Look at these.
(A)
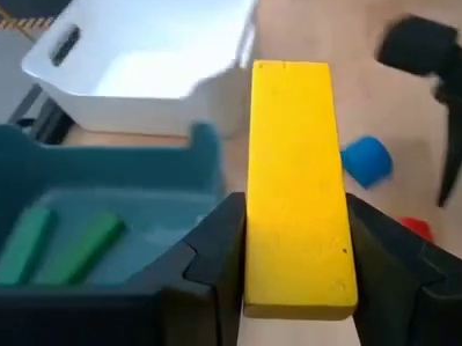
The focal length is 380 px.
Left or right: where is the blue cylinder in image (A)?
Right
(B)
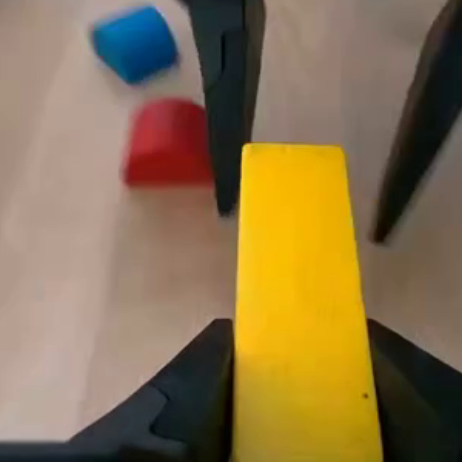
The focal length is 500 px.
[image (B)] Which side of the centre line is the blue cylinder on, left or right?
Left
